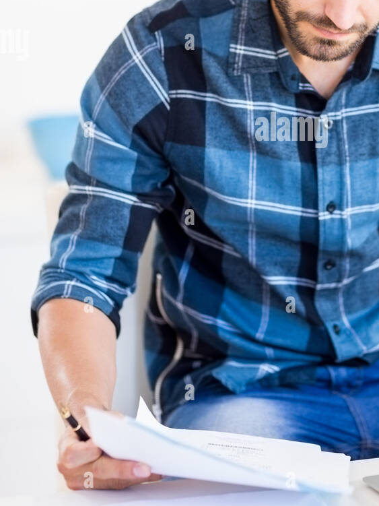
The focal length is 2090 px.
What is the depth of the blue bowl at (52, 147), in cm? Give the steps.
Opposite edges: (53, 114), (54, 181)
True span ≈ 9.6 cm
Span in the image = √((54 - 53)² + (181 - 114)²) = 67 px
Distance = focal length × true span / span in the image = 2090 × 9.6 / 67 = 299.5 cm
